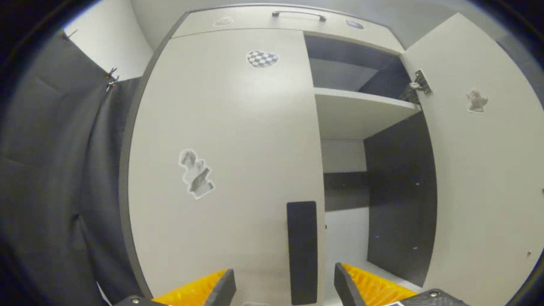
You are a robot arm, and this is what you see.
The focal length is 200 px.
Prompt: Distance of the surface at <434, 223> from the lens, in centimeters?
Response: 13.2 centimeters

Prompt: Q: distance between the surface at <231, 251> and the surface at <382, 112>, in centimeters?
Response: 20.0 centimeters

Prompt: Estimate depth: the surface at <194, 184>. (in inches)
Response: 4.4 inches

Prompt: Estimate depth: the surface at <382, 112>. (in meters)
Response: 0.176 meters

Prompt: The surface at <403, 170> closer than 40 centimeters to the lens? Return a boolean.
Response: true

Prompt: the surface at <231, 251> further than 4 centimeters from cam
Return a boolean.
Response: true

